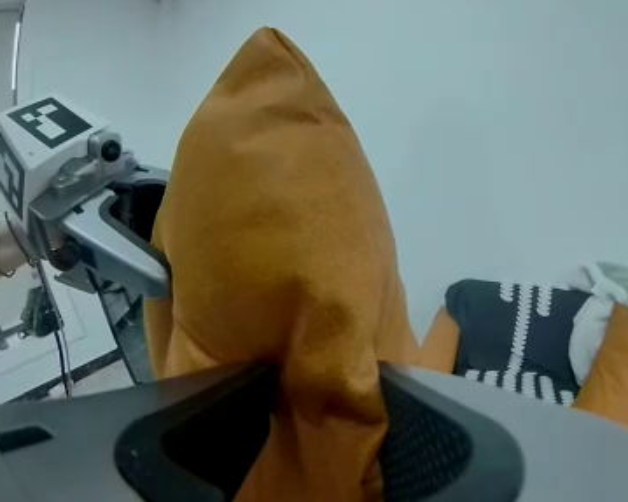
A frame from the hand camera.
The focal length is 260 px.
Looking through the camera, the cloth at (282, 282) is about 9.2 cm away.
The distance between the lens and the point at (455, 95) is 73.5 cm.
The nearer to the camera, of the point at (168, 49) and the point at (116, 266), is the point at (116, 266).
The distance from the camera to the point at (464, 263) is 90.3 cm.
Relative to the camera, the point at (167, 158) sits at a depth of 188.1 cm.
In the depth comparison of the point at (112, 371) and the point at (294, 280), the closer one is the point at (294, 280).
